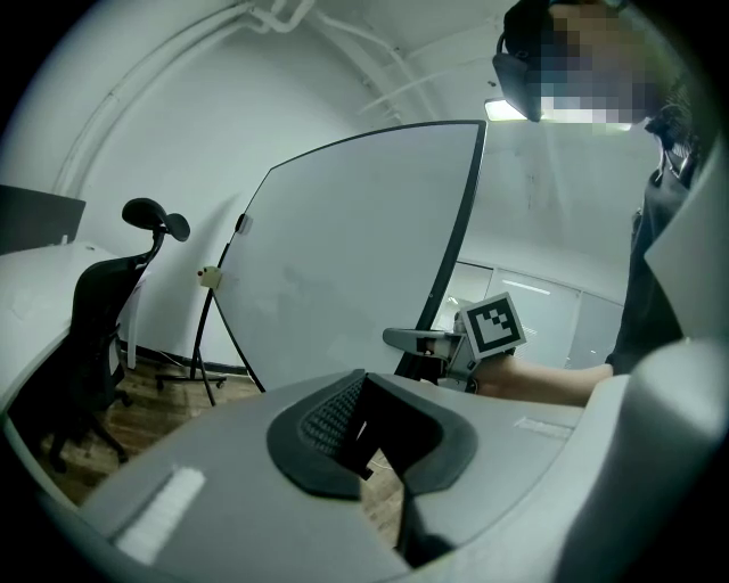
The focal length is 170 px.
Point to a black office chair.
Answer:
[103,331]

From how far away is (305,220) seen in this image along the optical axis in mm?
443

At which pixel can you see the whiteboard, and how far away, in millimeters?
(341, 251), 325 millimeters

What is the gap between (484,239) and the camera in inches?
99.58

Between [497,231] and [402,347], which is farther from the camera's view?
[497,231]

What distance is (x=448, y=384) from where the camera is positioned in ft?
0.667

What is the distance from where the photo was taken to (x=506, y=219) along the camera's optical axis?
2.331 meters

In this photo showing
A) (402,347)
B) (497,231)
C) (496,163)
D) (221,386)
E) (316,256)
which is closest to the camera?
(402,347)

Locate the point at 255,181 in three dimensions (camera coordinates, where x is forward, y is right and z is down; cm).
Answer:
(112.5, -89.1, -88.1)

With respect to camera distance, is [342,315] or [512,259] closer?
[342,315]

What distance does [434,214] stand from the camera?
0.252 meters

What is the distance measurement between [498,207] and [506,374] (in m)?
3.520

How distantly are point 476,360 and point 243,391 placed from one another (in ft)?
5.996

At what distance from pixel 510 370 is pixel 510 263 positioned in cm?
296.4

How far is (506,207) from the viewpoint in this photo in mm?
2341

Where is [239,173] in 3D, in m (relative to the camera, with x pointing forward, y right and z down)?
(1.023, -0.988, -0.916)

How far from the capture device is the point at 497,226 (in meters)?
2.422

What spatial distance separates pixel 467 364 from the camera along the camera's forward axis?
178 millimetres

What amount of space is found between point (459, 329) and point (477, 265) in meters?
2.966

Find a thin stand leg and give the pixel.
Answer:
(201, 330)
